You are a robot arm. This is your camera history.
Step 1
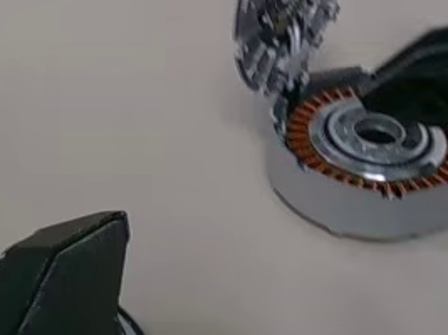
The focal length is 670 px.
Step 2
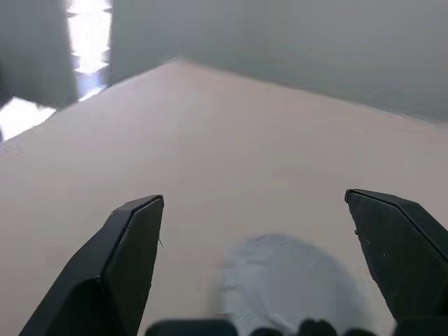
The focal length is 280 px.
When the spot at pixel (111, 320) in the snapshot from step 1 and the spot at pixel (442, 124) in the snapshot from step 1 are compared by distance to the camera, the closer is the spot at pixel (111, 320) in the snapshot from step 1.
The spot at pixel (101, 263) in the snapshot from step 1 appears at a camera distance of 94 mm.
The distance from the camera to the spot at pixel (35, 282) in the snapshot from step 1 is 75 mm.
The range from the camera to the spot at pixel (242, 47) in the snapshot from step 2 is 838 mm.
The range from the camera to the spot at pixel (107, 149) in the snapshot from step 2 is 277 mm.
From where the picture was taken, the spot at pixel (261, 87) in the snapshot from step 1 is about 248 mm away.
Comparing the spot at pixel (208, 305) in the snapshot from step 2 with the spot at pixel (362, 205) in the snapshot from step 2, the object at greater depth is the spot at pixel (208, 305) in the snapshot from step 2.
